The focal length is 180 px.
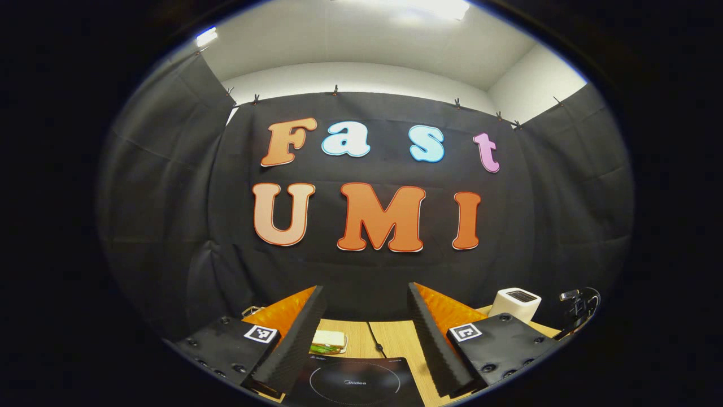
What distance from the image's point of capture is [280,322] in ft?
0.23

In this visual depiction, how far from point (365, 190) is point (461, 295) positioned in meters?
0.75

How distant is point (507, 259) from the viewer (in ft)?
2.29

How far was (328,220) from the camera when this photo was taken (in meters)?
0.75

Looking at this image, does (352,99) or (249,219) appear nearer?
(249,219)

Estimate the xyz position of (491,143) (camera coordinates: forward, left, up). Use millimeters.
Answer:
(869, -833, 460)

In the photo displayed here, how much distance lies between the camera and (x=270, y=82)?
6.563ft

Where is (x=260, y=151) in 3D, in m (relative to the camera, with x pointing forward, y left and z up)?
(0.864, 0.570, 0.355)

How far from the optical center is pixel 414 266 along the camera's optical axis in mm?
711

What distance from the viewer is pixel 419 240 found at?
72.2 centimetres

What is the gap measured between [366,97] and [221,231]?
4.162 feet

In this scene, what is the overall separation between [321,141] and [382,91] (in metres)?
1.65

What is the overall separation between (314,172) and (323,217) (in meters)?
0.25

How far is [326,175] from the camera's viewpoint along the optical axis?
80.6 centimetres

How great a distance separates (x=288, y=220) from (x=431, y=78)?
3.01 meters

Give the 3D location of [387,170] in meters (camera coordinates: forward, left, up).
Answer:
(0.802, -0.119, 0.184)

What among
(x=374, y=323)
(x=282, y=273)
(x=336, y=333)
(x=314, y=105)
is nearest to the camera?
(x=336, y=333)

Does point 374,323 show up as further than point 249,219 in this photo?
No

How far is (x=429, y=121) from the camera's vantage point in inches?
36.11

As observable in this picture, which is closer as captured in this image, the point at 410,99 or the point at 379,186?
the point at 379,186

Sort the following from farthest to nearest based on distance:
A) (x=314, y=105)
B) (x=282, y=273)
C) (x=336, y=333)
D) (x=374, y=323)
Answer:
(x=314, y=105) → (x=282, y=273) → (x=374, y=323) → (x=336, y=333)

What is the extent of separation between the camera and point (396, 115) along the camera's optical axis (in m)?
0.94

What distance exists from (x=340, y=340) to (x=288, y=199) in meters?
0.69
